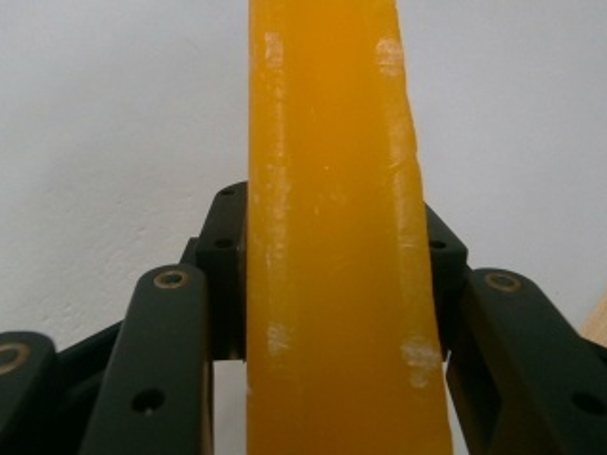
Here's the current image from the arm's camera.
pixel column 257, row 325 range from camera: 7 cm
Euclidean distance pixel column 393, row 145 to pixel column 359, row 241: 2 cm
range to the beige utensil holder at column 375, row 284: not in this picture
